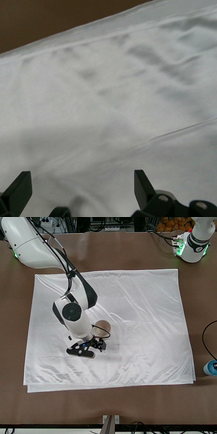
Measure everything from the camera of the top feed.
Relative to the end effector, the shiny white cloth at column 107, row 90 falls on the right.
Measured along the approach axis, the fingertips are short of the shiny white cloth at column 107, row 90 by 8 centimetres.
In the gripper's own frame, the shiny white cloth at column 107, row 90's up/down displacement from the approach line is 8 centimetres up.
